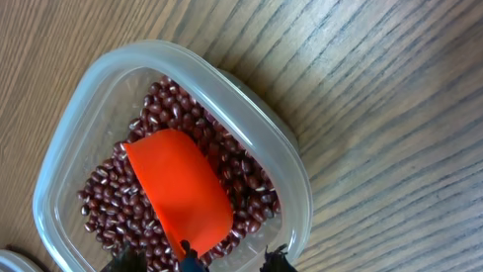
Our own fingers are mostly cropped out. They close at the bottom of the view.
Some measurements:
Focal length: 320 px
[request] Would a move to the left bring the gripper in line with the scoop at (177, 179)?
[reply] Yes
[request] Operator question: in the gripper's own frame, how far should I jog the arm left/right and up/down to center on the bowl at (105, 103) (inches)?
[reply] You'd move 1.9in left and 1.1in up.
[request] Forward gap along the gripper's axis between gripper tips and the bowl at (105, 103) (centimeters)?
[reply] Roughly 7.2cm ahead of the tips.
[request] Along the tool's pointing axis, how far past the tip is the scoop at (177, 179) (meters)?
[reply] Close to 0.056m.
